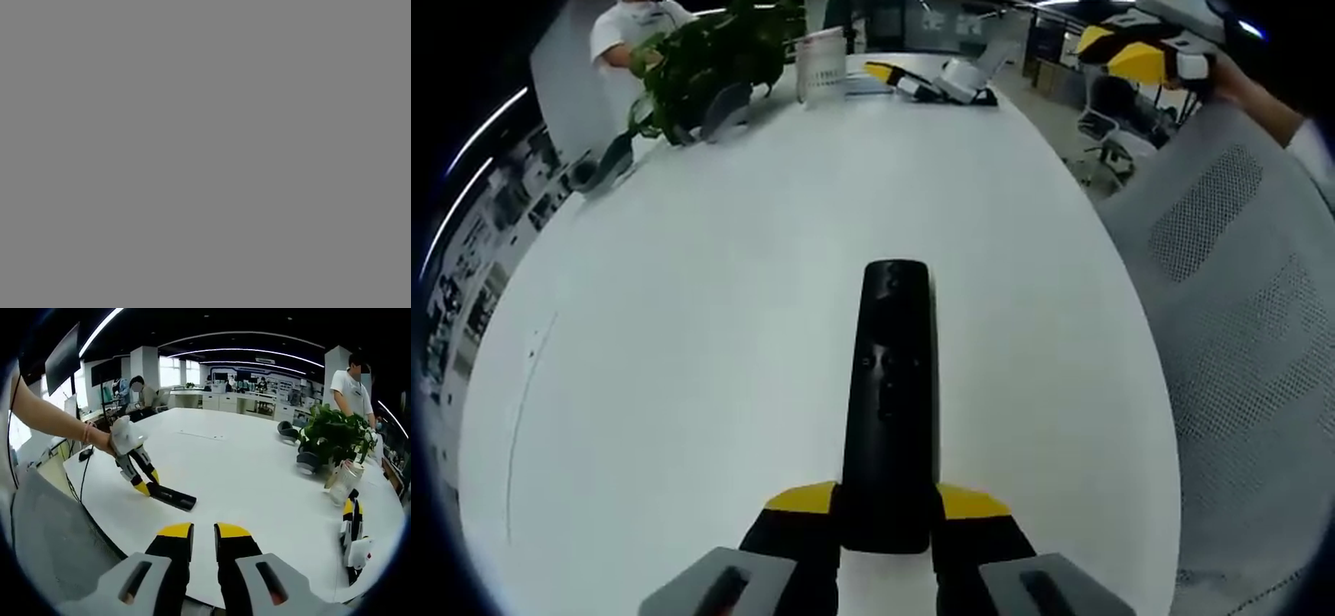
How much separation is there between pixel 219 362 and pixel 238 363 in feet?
2.645

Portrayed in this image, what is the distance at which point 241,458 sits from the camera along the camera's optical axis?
0.489 metres

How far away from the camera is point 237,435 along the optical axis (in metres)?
0.677

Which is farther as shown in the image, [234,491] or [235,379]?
[235,379]

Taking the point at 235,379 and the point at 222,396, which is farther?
the point at 235,379

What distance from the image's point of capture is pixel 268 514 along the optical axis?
0.281 m

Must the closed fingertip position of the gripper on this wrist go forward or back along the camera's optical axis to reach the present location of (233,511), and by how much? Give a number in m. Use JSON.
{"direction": "forward", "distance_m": 0.169}

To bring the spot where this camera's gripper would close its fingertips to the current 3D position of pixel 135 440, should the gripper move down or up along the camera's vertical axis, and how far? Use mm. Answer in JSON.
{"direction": "up", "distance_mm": 101}

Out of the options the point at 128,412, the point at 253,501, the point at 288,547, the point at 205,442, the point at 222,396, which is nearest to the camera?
the point at 288,547

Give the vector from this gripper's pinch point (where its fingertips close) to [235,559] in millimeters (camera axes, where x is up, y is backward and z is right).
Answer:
(2, 69, 6)

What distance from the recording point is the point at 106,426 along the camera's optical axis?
185.8cm

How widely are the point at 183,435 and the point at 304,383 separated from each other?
500.4cm

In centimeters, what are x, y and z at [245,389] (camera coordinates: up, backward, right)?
(273.9, -442.0, 156.4)

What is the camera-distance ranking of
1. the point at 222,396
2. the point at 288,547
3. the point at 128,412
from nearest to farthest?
the point at 288,547, the point at 128,412, the point at 222,396

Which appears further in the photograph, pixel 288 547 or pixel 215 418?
pixel 215 418

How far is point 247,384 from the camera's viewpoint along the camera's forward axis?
4365 mm

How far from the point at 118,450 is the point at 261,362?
589.2cm

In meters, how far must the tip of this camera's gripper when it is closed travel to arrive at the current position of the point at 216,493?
0.223

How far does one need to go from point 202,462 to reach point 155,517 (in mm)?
252

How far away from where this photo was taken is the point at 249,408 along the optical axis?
3.536 m

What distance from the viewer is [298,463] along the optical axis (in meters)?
0.419

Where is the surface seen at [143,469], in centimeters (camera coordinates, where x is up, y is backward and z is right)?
(-1.9, -33.9, -16.1)

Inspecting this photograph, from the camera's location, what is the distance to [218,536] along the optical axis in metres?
0.082

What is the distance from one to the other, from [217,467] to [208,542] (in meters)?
0.252

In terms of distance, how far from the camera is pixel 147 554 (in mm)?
60

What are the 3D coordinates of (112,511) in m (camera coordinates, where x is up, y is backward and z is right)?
(-0.129, -0.279, -0.242)

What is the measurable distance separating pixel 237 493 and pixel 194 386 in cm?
537.2
